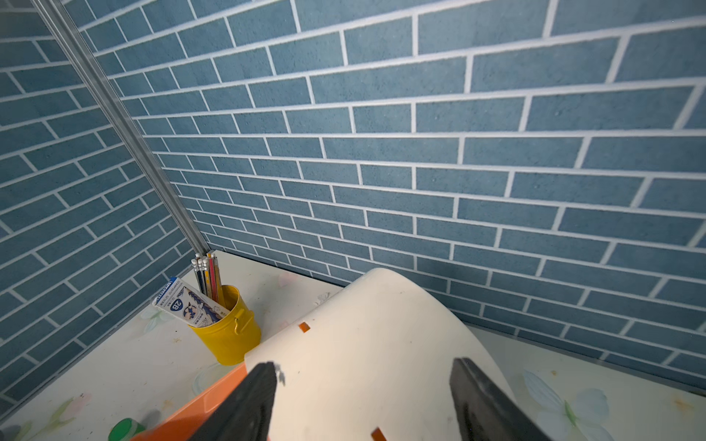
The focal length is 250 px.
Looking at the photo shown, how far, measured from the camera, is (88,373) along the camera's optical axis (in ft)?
1.707

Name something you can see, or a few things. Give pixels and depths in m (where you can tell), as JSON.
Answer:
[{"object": "drawer", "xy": [381, 324], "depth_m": 0.221}, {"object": "yellow cup", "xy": [229, 338], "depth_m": 0.449}, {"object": "worktop", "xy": [114, 363], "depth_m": 0.528}, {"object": "green paint can", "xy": [125, 428]}]

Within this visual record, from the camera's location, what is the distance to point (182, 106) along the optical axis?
0.505m

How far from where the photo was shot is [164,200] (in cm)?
71.2

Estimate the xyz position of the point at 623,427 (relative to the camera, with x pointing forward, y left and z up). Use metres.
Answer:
(0.341, -0.369, -0.256)

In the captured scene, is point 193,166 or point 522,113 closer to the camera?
point 522,113

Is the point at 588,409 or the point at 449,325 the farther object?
the point at 588,409

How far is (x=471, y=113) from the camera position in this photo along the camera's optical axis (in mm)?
301

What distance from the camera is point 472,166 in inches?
13.11

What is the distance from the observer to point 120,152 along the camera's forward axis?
2.027 ft

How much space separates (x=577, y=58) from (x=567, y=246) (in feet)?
0.711

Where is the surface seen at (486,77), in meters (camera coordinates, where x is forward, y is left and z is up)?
(0.275, -0.144, 0.157)

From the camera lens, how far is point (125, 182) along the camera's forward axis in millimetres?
633

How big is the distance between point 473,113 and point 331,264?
413 millimetres

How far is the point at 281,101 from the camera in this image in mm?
400

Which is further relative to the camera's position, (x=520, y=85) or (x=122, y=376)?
(x=122, y=376)

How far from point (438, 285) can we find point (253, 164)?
1.436 feet

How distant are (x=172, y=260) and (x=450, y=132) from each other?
84.5cm
